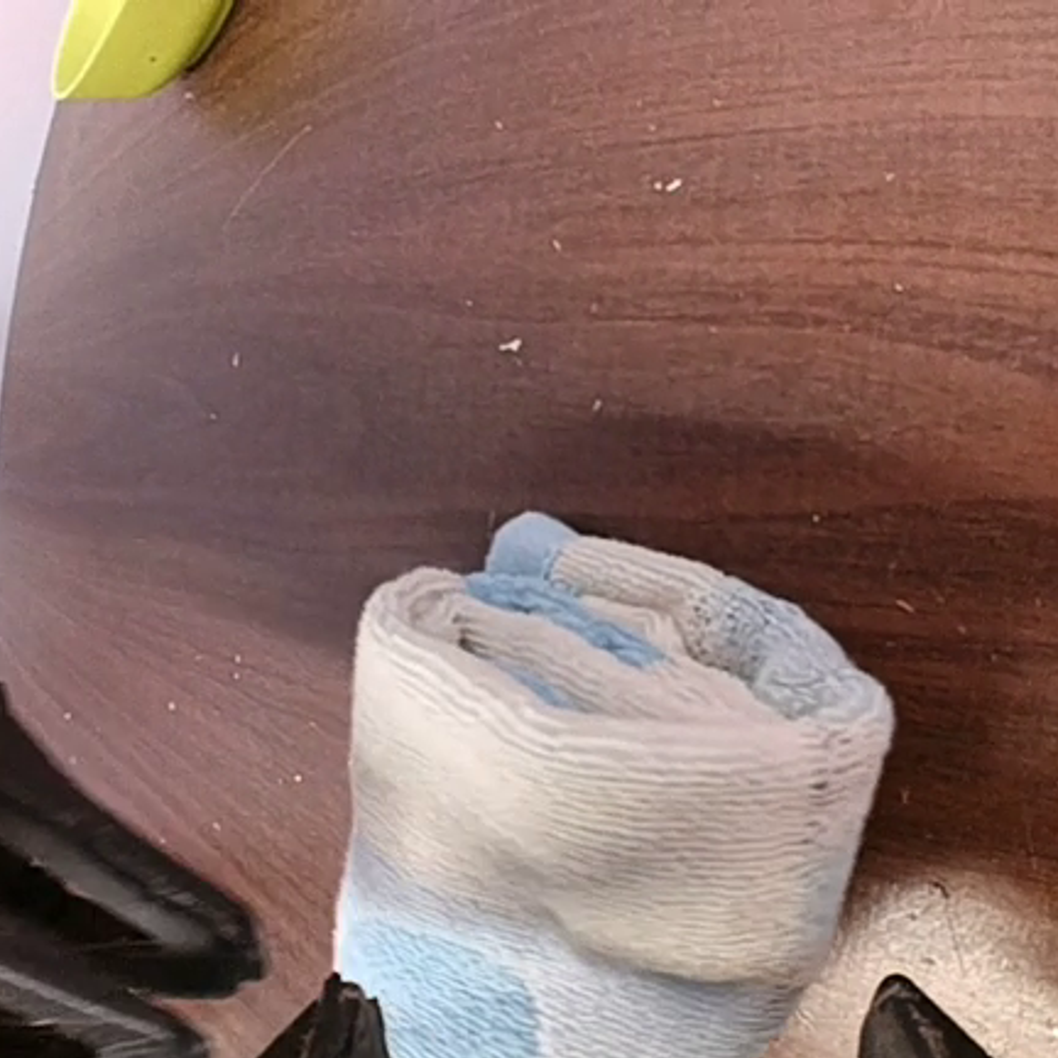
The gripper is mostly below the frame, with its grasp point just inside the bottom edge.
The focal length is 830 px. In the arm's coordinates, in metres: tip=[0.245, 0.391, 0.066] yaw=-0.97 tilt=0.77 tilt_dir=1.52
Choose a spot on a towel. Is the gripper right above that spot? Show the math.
Towel: at (618, 757)
Where the gripper would land: (627, 1022)
Error right in the image ≈ 0.004 m
Error up in the image ≈ 0.035 m
Image right, in the arm's axes = (cos(yaw), sin(yaw)) = (cos(-0.97), sin(-0.97)) = (0.565, -0.825)
Image up, in the arm's axes = (-sin(yaw), cos(yaw)) = (0.825, 0.565)
Move = error right × image right + error up × image up = 0.004 × (0.565, -0.825) + 0.035 × (0.825, 0.565) = (0.031, 0.016) m
Target = tip + move = (0.245, 0.391) + (0.031, 0.016) = (0.276, 0.407) m
Length of the move = √(0.031² + 0.016²) = 0.035 m
Lined up (within 0.02 m)? 0.035 ≥ 0.02, so no
